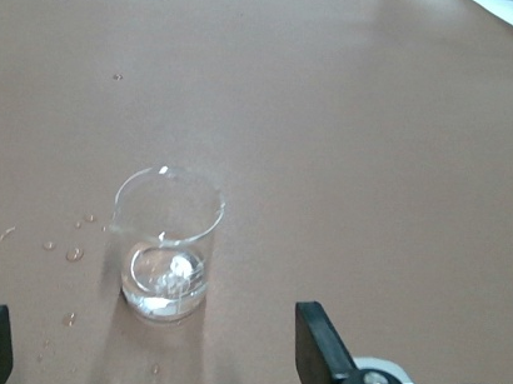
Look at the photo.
Q1. What's the along-axis gap between the gripper tips and the cup at [168, 207]?
A1. About 5.5 inches, forward only.

